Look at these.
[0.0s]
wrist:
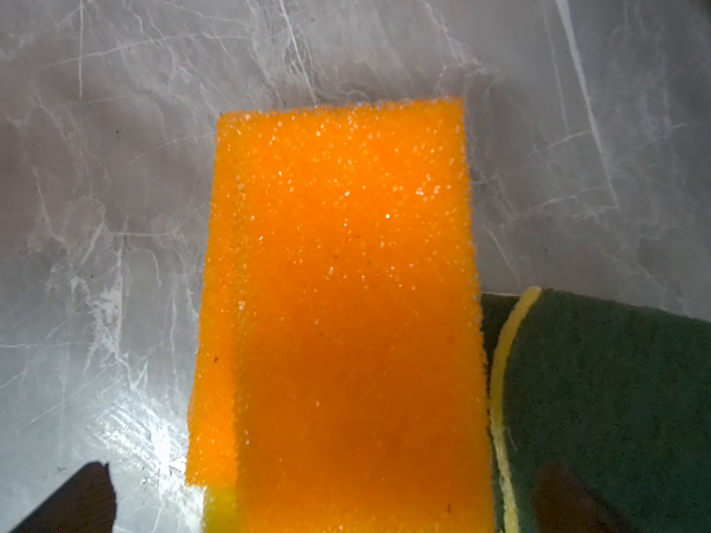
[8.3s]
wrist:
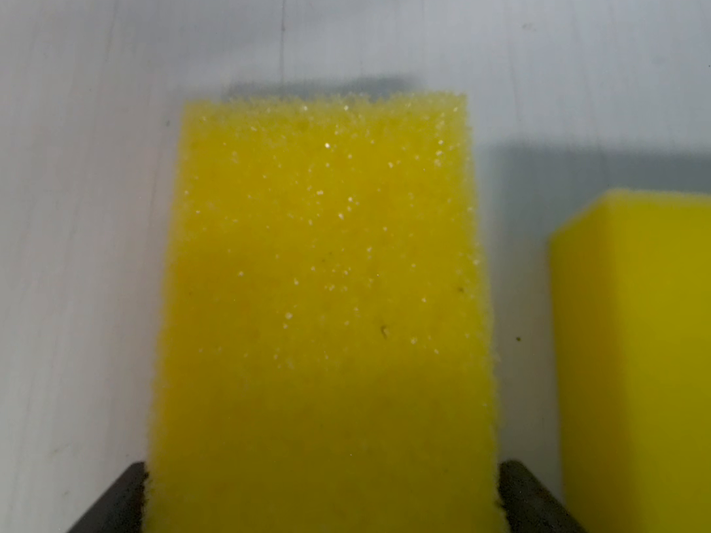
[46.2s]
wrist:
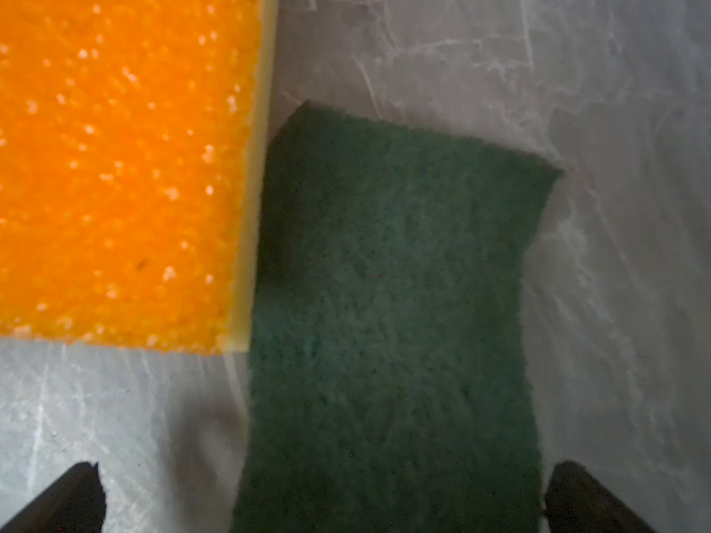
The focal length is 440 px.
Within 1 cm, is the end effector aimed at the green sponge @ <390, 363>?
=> No.
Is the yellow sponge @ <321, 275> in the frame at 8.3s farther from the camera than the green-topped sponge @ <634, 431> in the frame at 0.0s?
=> No.
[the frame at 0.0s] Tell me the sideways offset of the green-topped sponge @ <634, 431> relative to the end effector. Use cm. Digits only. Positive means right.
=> +8.7
